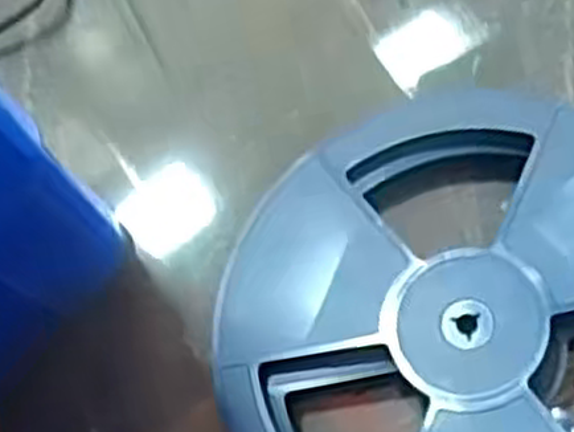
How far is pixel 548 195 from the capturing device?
616mm

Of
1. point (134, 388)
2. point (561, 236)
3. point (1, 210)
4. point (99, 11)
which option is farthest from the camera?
point (99, 11)

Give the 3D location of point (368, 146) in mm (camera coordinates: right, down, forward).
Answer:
(55, -47, 665)

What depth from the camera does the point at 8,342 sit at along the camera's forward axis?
610 millimetres

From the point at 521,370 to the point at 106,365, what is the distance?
0.274 meters

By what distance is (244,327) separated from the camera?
63.0 cm

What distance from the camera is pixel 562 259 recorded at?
60.1 cm

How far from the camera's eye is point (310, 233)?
64.8 cm

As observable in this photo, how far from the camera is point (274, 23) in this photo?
74.2cm

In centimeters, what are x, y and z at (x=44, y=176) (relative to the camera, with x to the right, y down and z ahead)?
(-13.2, -2.1, 55.0)

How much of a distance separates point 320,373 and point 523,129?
208mm

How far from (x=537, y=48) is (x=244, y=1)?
0.725ft

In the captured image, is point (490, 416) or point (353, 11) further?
point (353, 11)

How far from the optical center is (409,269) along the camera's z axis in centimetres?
62.7

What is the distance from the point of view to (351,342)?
0.621 m

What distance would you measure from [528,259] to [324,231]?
13.2cm

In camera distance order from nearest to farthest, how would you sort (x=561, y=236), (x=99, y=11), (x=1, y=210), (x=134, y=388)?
(x=1, y=210)
(x=561, y=236)
(x=134, y=388)
(x=99, y=11)

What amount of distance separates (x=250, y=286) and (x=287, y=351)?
48mm

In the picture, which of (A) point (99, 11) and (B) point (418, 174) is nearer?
(B) point (418, 174)

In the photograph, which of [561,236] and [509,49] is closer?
[561,236]

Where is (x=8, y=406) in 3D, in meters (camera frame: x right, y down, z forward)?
(-0.174, 0.119, 0.628)

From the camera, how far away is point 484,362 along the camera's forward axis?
0.592 metres

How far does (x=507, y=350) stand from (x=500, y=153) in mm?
137
